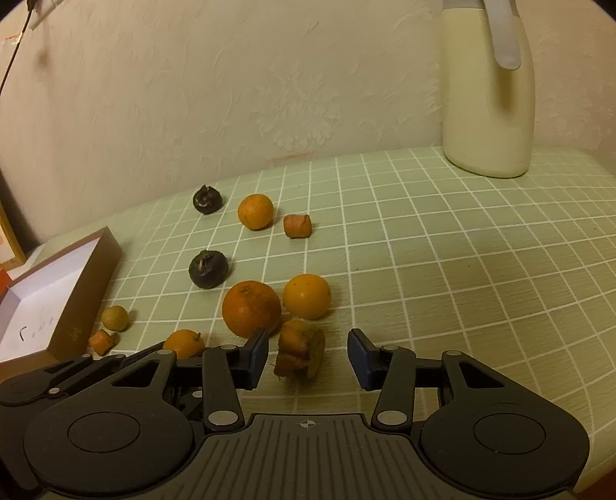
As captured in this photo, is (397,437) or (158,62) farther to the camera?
(158,62)

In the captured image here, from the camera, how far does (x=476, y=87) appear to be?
236 mm

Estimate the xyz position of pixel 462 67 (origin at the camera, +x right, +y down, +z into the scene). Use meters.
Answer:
(0.175, -0.224, 0.233)

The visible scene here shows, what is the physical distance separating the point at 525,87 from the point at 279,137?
36.1 centimetres

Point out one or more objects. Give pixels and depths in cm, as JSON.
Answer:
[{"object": "carrot chunk", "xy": [300, 352], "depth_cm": 15.8}, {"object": "smaller yellow-orange fruit", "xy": [307, 296], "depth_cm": 19.5}]

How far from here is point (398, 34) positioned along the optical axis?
0.295 metres

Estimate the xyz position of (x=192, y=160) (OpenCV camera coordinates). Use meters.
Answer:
(-0.198, -0.180, 0.443)

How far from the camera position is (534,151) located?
34.2 centimetres

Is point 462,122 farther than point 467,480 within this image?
Yes

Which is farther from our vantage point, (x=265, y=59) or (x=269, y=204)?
(x=265, y=59)

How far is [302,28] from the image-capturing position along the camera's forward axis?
0.301 m

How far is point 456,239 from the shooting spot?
23.8cm

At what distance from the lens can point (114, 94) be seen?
0.345 m

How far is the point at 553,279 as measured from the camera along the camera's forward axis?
6.95 inches

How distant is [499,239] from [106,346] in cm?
38.5

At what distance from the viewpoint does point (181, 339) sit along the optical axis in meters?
0.184

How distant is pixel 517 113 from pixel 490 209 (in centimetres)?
12.7
